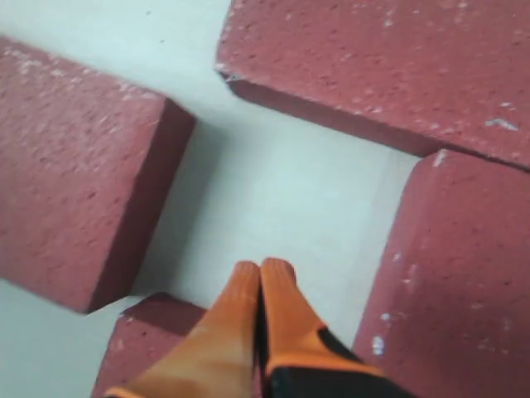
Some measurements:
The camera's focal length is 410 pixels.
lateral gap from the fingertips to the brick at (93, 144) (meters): 0.083 to the left
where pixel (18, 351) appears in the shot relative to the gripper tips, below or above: below
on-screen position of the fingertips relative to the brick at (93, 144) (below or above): below
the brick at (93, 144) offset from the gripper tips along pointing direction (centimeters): 9.7
